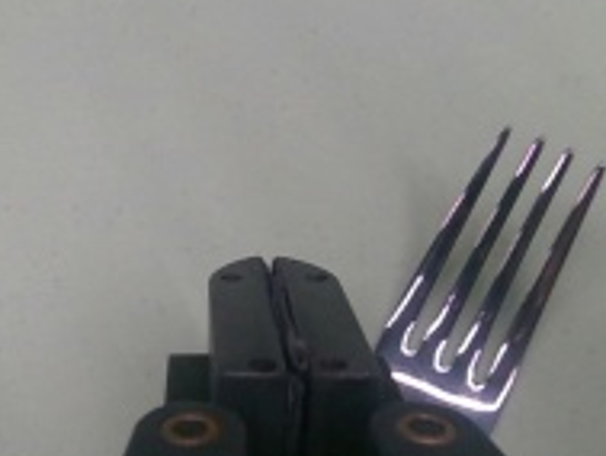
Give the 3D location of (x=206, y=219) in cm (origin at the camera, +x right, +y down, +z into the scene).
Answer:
(-2.0, -0.2, 14.4)

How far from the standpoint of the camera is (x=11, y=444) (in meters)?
0.12

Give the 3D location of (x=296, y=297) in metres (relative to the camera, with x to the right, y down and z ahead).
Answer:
(-0.001, 0.009, 0.092)

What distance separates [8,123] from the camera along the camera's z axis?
0.15 meters

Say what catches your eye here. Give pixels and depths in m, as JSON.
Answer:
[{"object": "metal fork", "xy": [492, 287], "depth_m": 0.141}]

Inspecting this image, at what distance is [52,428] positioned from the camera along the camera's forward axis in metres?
0.13

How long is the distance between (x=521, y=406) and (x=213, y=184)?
74mm

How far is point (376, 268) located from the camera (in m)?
0.14

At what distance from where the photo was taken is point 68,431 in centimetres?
12.6

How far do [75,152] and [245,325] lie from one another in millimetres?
82

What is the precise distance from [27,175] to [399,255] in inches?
3.17

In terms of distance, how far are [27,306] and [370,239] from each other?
2.79 inches

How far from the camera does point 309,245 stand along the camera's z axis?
5.61 inches

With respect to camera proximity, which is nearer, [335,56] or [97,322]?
[97,322]

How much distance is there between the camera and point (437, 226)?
145 mm

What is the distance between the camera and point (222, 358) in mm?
78
